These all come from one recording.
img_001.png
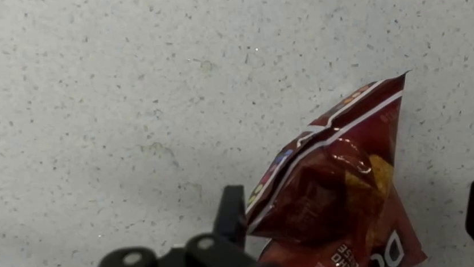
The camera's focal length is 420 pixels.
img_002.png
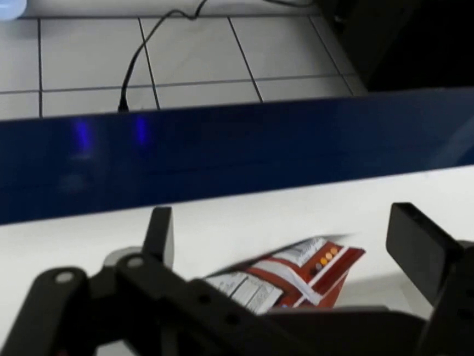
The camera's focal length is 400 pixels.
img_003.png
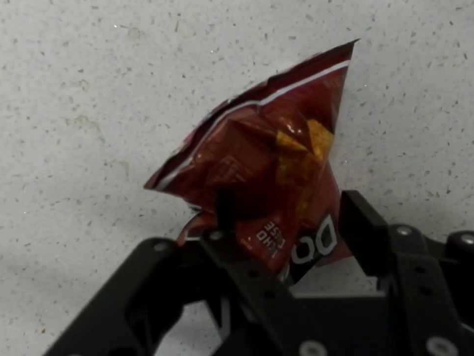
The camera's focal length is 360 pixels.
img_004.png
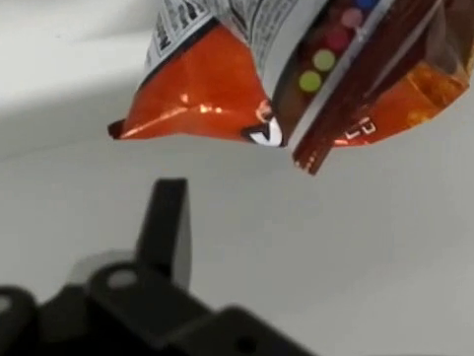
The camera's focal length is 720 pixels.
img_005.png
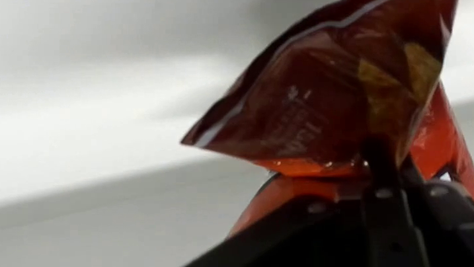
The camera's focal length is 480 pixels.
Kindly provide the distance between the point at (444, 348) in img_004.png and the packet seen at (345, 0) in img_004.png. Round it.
approx. 30 cm

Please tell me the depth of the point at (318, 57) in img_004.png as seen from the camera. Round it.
approx. 18 cm

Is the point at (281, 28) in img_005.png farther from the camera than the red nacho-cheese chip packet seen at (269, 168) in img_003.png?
yes

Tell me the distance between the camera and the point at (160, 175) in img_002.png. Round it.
approx. 24 cm

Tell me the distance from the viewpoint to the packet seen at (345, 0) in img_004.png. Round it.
approx. 18 cm

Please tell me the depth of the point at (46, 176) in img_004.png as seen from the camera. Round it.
approx. 40 cm

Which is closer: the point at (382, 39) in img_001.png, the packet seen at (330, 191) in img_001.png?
the packet seen at (330, 191) in img_001.png

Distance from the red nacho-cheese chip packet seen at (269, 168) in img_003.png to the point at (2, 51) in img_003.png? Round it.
approx. 17 cm

